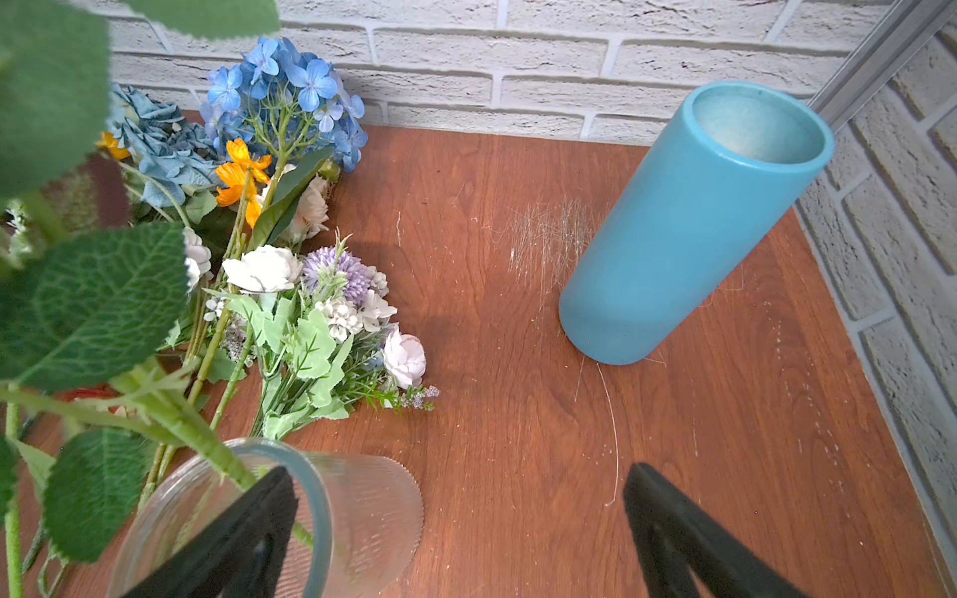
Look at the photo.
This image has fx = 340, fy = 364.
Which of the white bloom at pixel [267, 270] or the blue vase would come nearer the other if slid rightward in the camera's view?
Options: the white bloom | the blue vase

the white bloom

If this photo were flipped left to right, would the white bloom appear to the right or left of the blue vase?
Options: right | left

right

